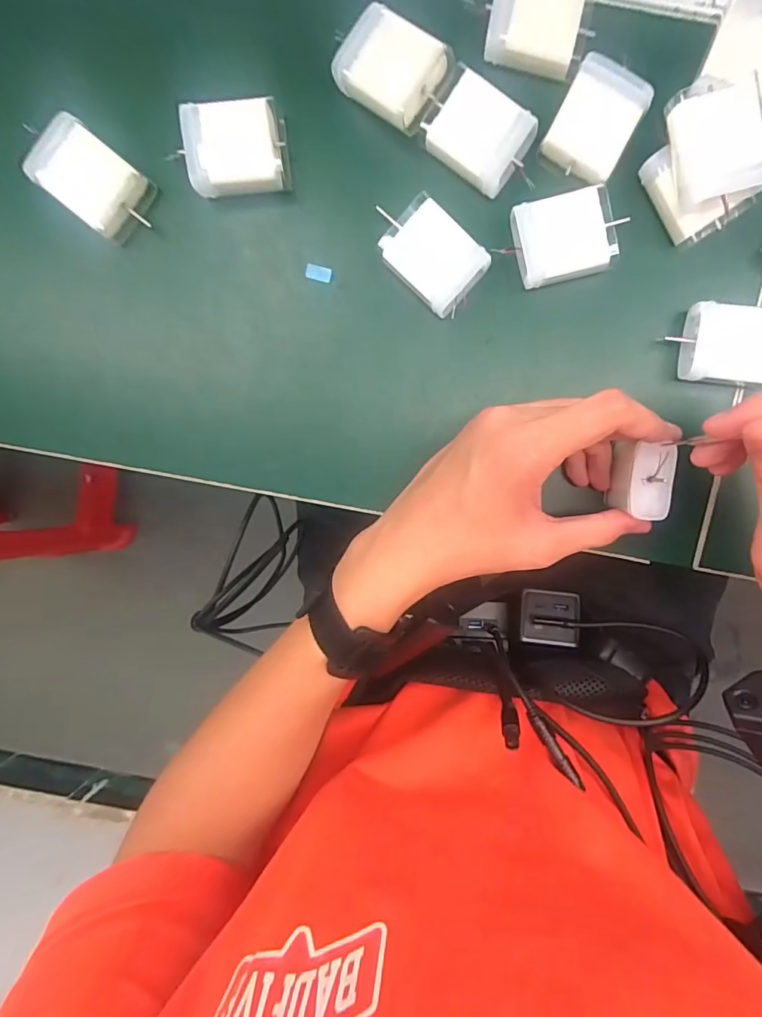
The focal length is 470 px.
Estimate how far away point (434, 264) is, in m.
0.258
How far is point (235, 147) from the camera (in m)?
0.251
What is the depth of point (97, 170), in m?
0.252
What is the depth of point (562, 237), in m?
0.255
